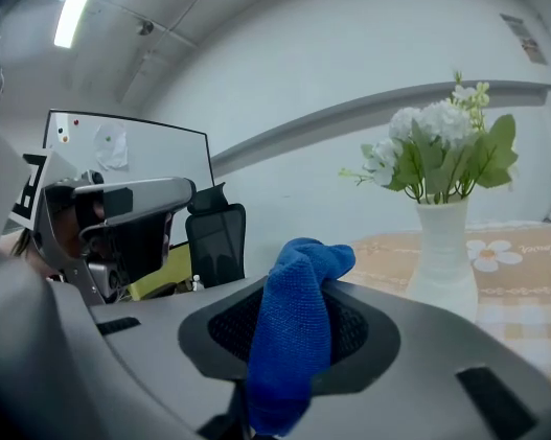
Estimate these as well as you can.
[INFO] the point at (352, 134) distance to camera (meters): 0.88
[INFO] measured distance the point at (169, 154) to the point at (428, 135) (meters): 1.36
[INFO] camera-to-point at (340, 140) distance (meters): 0.93
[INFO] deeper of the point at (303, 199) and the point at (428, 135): point at (303, 199)
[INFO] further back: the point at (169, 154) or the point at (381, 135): point at (169, 154)
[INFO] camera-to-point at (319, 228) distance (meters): 1.15
